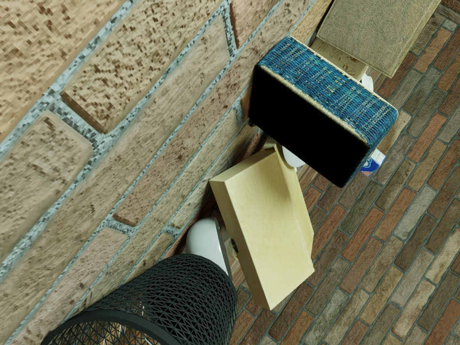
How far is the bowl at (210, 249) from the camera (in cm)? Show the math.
Edges: (214, 217), (229, 277)
True size ~ 11.1 cm
Apparent size = sqrt((229 - 214)**2 + (277 - 217)**2) = 62 px
Focal length ~ 440 px
Distance = focal length * true size / apparent size = 440 * 11.1 / 62 = 78.8 cm
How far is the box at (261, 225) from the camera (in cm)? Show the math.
Edges: (245, 158), (294, 288)
True size ~ 25.7 cm
Apparent size = sqrt((294 - 245)**2 + (288 - 158)**2) = 139 px
Distance = focal length * true size / apparent size = 440 * 25.7 / 139 = 81.4 cm
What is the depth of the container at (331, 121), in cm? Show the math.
Edges: (256, 65), (373, 152)
True size ~ 20.5 cm
Apparent size = sqrt((373 - 256)**2 + (152 - 65)**2) = 146 px
Distance = focal length * true size / apparent size = 440 * 20.5 / 146 = 61.8 cm
